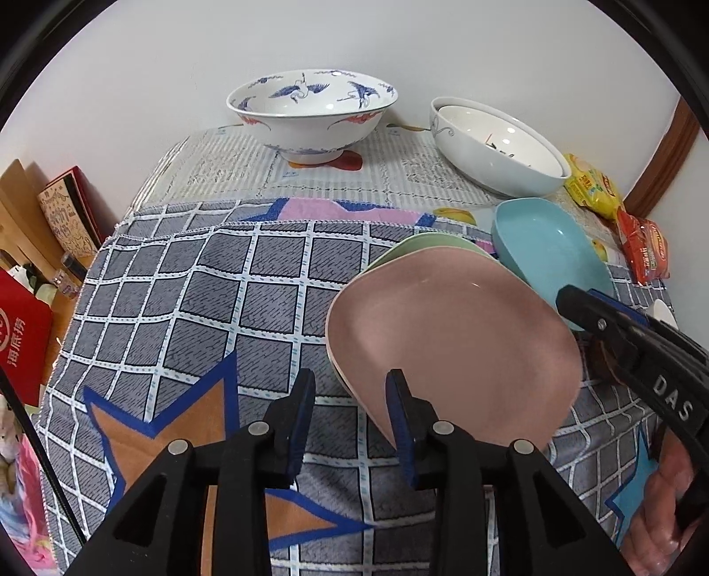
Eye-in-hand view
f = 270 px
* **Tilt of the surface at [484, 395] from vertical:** 89°
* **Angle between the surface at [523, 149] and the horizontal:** 59°
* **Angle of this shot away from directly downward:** 35°
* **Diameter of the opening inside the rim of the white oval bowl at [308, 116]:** 0.169 meters
